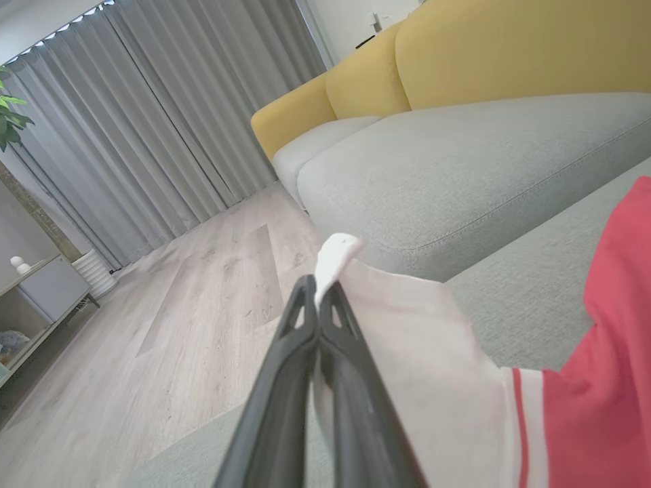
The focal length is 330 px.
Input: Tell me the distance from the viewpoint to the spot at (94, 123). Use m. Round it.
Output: 2.9m
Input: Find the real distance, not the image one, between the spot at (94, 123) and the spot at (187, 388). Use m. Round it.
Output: 3.0m
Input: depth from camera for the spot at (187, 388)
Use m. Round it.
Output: 1.0m
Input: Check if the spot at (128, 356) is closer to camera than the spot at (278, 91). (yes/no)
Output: yes
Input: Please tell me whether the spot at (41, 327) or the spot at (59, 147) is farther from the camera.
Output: the spot at (59, 147)
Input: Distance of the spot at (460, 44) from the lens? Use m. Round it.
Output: 1.0m
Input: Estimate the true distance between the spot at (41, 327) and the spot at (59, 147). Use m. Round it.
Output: 1.8m
